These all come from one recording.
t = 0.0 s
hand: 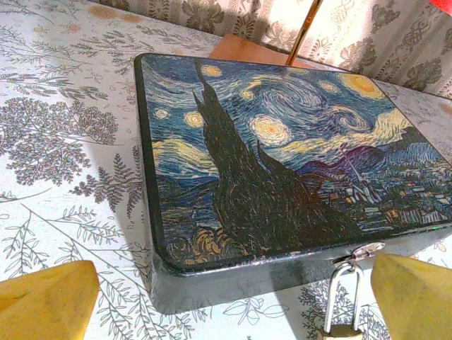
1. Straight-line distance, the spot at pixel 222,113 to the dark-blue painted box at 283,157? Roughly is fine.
~2 inches
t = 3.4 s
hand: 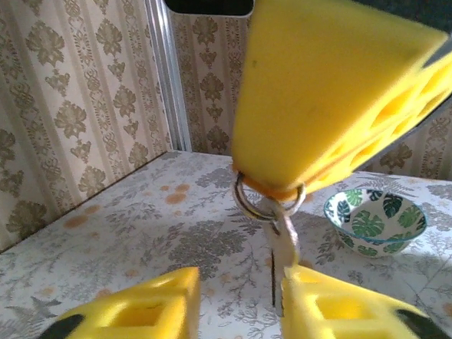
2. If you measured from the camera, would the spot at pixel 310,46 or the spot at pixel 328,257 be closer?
The spot at pixel 310,46
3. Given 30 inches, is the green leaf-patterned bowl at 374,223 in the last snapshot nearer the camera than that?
Yes
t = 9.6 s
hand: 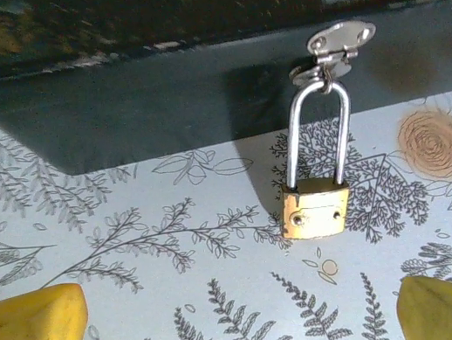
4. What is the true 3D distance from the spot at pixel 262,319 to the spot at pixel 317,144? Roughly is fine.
~4 inches
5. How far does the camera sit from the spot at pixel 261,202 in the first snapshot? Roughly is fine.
~6 inches
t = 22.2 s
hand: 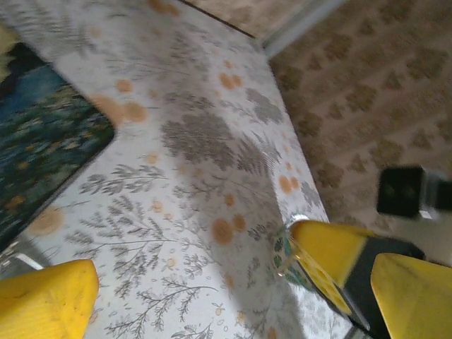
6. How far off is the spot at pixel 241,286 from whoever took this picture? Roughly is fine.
~15 inches
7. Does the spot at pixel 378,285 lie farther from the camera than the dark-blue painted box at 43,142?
No
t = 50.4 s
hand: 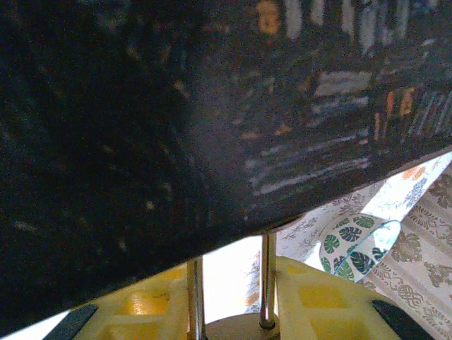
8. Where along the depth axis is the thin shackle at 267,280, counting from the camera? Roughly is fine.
~3 inches
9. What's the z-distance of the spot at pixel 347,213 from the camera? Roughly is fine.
~15 inches
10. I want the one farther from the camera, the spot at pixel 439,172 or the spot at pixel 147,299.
The spot at pixel 439,172
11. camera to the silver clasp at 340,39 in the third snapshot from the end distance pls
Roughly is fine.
~4 inches
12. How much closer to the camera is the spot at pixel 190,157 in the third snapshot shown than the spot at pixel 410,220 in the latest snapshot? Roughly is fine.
15 inches
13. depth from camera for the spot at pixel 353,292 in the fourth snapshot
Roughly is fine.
~6 inches
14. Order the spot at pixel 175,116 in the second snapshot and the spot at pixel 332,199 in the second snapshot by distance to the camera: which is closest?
The spot at pixel 332,199 in the second snapshot
